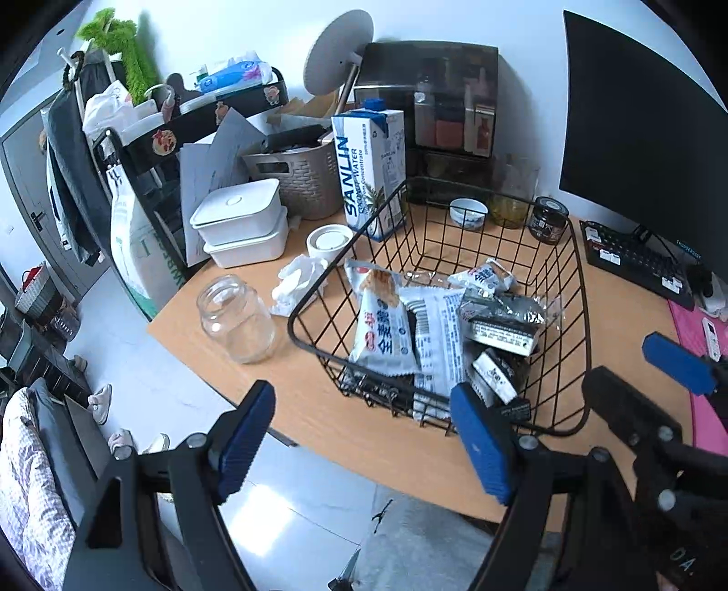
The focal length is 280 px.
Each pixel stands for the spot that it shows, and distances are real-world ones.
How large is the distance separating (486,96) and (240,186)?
40.7 cm

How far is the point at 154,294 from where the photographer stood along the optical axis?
37.3 cm

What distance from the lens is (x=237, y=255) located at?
391 millimetres

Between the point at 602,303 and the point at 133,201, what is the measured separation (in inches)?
28.23

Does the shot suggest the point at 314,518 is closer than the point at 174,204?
No

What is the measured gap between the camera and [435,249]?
395 mm

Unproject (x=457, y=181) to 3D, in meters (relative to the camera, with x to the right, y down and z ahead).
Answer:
(0.160, -0.211, 0.419)

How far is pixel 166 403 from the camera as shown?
0.92m

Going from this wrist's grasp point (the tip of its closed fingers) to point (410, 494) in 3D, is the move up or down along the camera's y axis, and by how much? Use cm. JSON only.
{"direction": "down", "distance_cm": 12.5}

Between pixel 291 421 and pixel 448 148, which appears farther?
pixel 448 148

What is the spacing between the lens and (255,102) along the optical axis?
0.39 metres

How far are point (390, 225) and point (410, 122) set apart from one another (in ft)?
0.59

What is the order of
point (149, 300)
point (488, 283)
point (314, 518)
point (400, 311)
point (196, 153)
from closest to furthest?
point (400, 311) < point (488, 283) < point (196, 153) < point (149, 300) < point (314, 518)

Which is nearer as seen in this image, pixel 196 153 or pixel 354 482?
pixel 196 153

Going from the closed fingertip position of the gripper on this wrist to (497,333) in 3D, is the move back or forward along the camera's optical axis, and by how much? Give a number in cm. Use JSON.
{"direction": "forward", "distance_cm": 8.4}

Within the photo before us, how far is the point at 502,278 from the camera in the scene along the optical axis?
0.30 metres

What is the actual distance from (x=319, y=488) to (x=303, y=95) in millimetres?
1035

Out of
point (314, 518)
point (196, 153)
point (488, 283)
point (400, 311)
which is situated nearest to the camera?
point (400, 311)

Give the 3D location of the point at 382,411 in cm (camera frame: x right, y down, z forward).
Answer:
(1.9, 9.9, 25.2)

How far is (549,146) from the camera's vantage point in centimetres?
37.6

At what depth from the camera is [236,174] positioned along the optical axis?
42.5cm

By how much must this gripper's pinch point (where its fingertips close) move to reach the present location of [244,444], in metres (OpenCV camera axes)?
(-0.037, 0.009, -0.055)

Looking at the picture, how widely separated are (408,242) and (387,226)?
51 millimetres

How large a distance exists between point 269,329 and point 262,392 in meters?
0.23

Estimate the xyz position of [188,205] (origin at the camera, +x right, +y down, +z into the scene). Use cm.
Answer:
(-27.1, -15.9, 35.5)

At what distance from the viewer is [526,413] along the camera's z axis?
188mm

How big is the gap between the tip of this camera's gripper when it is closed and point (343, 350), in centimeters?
16.6
